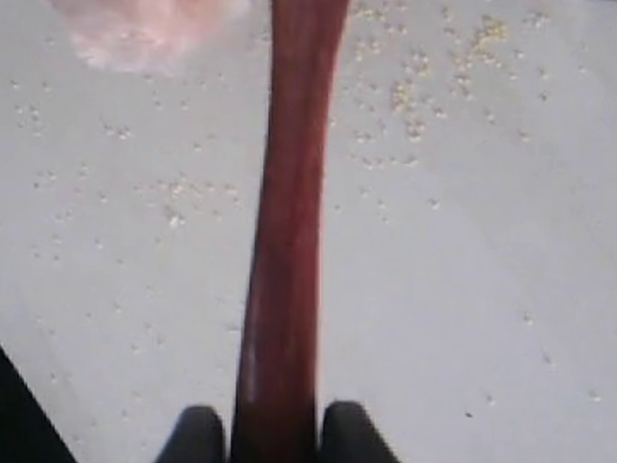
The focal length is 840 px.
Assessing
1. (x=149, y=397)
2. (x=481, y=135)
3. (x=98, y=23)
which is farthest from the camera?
(x=149, y=397)

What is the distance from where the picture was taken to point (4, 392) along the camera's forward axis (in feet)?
1.118

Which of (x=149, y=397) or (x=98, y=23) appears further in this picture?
(x=149, y=397)

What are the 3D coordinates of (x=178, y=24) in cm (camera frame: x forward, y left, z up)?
(16.4, 2.5, 4.0)

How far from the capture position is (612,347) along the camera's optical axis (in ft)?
0.852

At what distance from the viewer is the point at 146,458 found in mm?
323

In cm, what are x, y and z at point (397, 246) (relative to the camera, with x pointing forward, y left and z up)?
(27.6, -2.9, -0.5)

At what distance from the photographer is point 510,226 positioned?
0.263 meters

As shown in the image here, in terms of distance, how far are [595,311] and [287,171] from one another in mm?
178

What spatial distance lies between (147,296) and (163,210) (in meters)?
0.033

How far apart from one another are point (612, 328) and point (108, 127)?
0.183 meters

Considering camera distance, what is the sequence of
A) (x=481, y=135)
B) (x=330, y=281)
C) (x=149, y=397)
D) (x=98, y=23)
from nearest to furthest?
(x=98, y=23) → (x=481, y=135) → (x=330, y=281) → (x=149, y=397)

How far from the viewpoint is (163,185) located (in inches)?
11.84

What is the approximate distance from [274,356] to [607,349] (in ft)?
0.598

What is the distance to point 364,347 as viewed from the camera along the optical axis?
286 millimetres

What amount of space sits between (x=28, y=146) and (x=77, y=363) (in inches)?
3.39

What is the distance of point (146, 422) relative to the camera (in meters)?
0.321

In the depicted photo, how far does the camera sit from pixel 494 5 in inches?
9.99

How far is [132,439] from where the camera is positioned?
1.063 feet

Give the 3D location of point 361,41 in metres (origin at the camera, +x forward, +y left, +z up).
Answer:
(0.269, -0.017, 0.060)

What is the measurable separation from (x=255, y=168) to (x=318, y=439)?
18.8 centimetres

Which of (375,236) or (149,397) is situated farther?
(149,397)

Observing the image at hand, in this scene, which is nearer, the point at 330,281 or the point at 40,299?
the point at 330,281
